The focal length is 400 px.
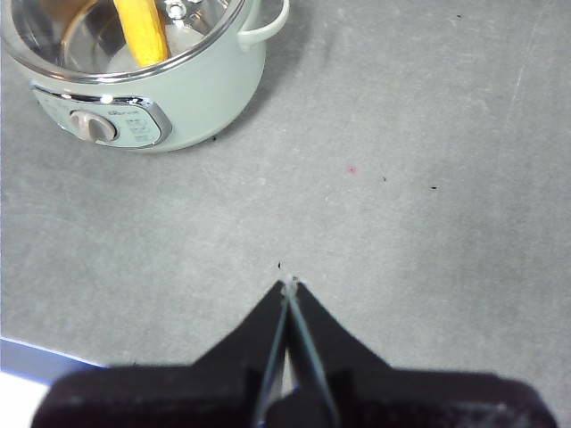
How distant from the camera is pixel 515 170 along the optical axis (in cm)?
44.1

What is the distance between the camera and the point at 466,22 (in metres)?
0.51

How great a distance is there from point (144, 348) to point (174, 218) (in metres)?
0.13

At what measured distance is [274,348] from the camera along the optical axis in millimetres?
90

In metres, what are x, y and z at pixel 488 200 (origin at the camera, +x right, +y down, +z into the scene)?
(0.208, -0.013, 0.429)

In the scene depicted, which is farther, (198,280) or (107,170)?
(107,170)

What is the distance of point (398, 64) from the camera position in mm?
488

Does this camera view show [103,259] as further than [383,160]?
No

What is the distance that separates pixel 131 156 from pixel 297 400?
1.359 feet

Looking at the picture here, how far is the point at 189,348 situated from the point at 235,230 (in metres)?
0.12

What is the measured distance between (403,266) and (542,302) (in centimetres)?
13.6

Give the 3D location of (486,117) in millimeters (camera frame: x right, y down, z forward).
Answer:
(222, -110, 463)

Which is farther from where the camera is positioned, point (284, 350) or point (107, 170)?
point (107, 170)

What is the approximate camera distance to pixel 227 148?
451mm

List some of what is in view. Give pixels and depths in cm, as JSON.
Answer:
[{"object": "pot", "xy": [206, 99], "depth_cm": 37.7}, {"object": "corn", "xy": [144, 30], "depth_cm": 40.6}]

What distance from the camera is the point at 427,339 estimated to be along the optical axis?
38.0 centimetres

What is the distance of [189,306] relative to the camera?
393mm

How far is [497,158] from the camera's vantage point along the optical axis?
1.462 ft
